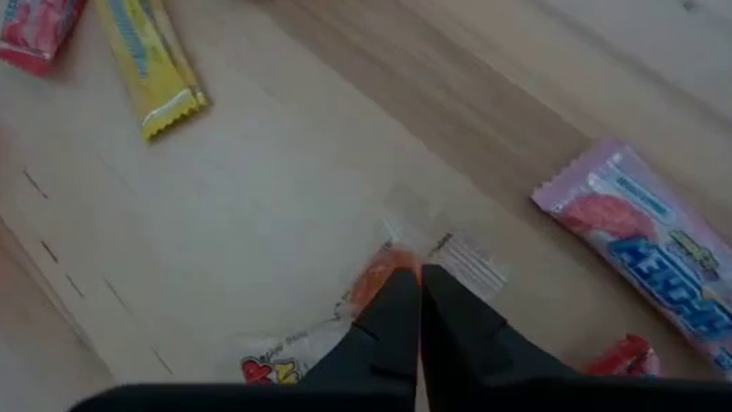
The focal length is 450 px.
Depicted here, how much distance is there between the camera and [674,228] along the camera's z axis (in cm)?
10.2

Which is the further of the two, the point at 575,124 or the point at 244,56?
the point at 244,56

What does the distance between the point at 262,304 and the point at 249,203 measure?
0.029 meters

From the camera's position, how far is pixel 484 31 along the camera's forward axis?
12.5 centimetres

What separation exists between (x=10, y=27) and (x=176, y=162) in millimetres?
74

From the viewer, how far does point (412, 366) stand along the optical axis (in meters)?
0.061

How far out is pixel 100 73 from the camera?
14.7 cm

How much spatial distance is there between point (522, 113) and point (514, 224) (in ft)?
0.098

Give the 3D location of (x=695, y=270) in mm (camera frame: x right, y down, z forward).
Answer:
(73, 14, 99)

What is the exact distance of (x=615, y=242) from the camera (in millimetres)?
105

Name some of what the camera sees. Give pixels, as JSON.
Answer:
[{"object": "clear-and-red wrapped candy", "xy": [394, 265]}]

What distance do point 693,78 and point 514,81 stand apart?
4.3cm

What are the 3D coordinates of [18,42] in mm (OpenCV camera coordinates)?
(-113, -53, 145)

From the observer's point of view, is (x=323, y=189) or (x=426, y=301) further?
(x=323, y=189)

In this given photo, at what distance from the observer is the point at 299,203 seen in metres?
0.128

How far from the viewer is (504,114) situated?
0.395ft

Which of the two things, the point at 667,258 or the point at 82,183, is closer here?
the point at 667,258

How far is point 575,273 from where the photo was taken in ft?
0.366
